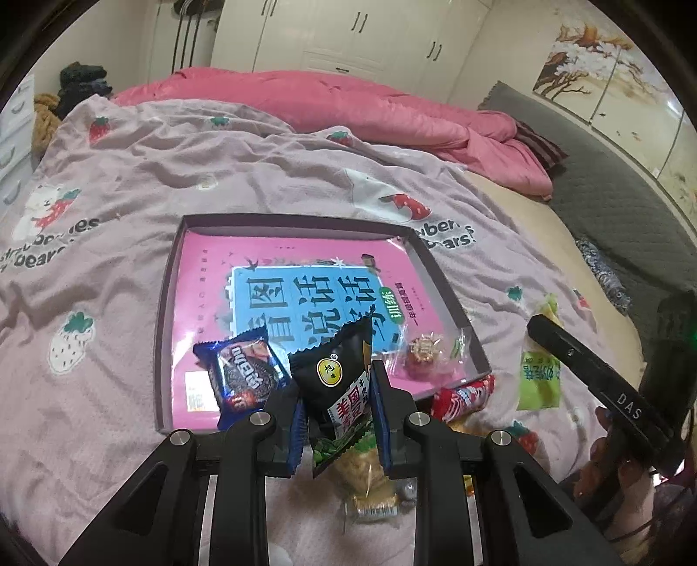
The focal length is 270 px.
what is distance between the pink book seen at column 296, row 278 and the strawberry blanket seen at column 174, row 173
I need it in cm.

25.8 centimeters.

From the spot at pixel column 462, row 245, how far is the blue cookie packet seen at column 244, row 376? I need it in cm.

38.2 centimeters.

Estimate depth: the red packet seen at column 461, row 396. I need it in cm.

20.3 centimeters.

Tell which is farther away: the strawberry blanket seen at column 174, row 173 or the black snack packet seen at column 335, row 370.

The strawberry blanket.

